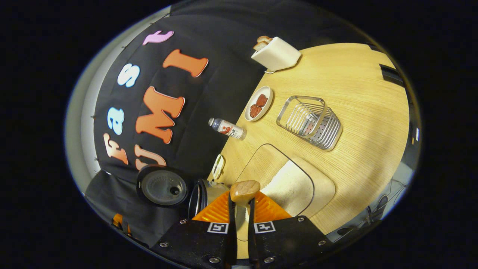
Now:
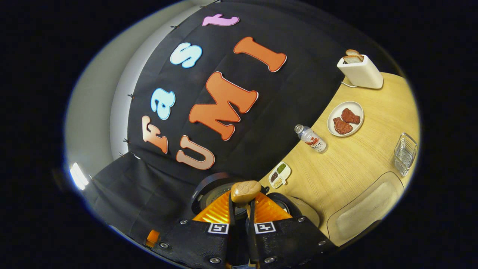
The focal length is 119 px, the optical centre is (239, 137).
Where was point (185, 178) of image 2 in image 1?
hidden
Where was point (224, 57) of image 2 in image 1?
[156, 72]
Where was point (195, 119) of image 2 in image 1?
[141, 129]
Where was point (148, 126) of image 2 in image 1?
[109, 142]
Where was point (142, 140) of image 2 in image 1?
[107, 156]
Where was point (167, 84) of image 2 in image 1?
[117, 103]
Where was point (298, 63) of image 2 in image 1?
[219, 63]
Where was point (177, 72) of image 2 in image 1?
[122, 91]
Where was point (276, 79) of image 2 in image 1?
[200, 82]
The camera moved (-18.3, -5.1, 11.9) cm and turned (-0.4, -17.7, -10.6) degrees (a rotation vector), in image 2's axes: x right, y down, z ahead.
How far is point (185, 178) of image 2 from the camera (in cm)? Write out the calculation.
Same point in image 1: hidden, so can't triangulate
Depth by eye ≈ 98.4 cm
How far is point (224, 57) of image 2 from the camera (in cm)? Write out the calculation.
Same point in image 1: (156, 72)
Lens distortion: too large to triangulate
Depth by eye ≈ 51.8 cm
